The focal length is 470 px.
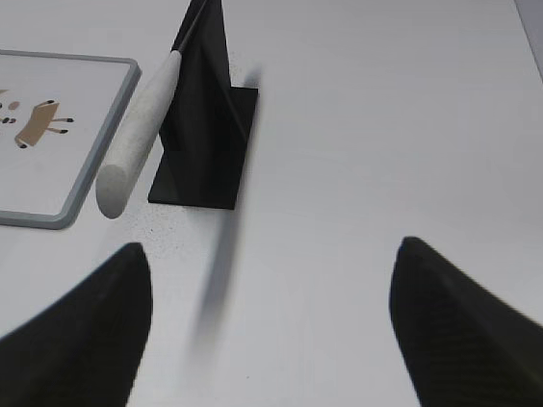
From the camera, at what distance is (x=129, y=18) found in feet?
1.879

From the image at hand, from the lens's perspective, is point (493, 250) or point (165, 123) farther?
point (493, 250)

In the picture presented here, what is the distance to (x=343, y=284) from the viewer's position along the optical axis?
0.372 m

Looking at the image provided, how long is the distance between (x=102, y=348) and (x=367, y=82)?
0.462 metres

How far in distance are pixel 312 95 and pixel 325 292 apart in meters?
0.222

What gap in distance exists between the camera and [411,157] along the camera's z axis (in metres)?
0.443

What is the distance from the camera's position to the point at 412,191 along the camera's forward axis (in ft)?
1.379

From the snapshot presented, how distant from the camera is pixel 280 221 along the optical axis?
0.406 meters

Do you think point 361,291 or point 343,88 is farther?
point 343,88

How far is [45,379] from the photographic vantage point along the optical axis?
0.228 ft

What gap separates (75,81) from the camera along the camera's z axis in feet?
1.663

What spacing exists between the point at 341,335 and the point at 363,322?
1.9 centimetres

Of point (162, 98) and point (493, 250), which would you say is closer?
point (162, 98)

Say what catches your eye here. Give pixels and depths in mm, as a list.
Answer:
- knife handle (142, 126): 275 mm

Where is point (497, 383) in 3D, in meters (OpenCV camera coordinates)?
(0.033, 0.027, 0.072)

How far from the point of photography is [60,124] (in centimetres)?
47.0

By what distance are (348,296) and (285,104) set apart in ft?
0.714

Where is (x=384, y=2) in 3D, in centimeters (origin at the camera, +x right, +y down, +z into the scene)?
(14.3, -25.5, 58.8)
